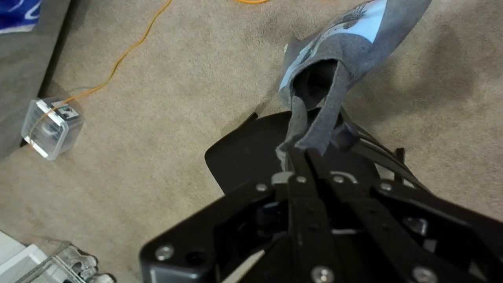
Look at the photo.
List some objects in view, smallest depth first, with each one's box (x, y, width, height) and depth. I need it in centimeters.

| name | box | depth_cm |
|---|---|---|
| blue plastic bag | [0, 0, 41, 34] | 86.7 |
| clear plastic container | [21, 97, 63, 63] | 156.9 |
| clear plastic container | [2, 240, 114, 43] | 209.0 |

